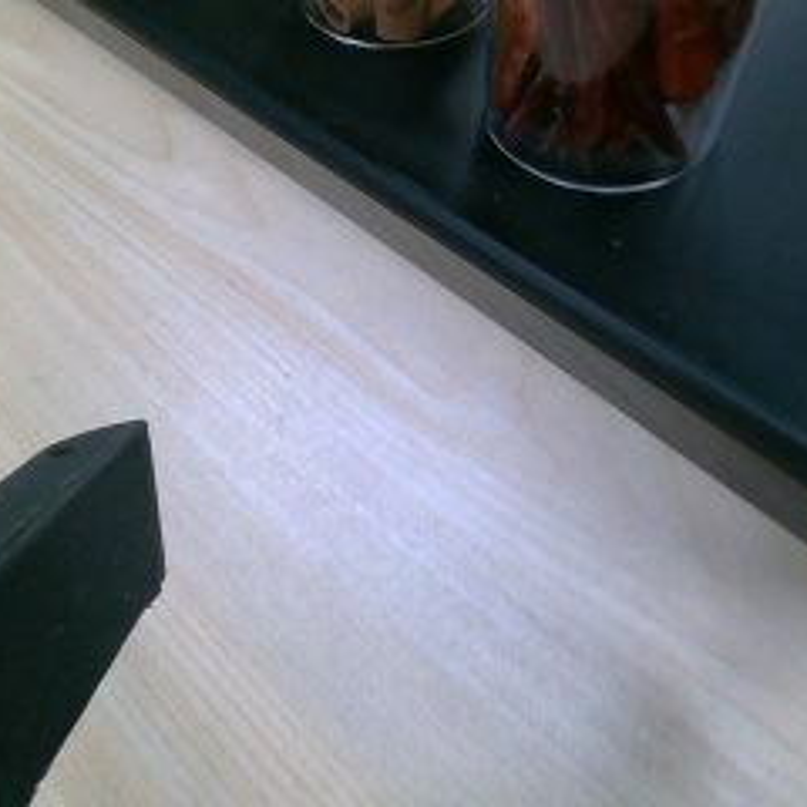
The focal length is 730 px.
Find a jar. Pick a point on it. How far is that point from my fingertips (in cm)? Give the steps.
Where the fingertips would meet: at (483, 445), depth ≈ 11.2 cm
Jar: at (613, 72), depth ≈ 16.6 cm
Ahead = object depth - fingertip depth = 16.6 - 11.2 = 5.4 cm
Right of the fingertips ≈ 3.4 cm
Down from the fingertips ≈ -8.2 cm
Total distance = √(ahead² + right² + down²) = √(5.4² + 3.4² + (-8.2)²) = 10.4 cm
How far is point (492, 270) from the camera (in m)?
0.174
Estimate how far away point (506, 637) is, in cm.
14.0
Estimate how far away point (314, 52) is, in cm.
22.4
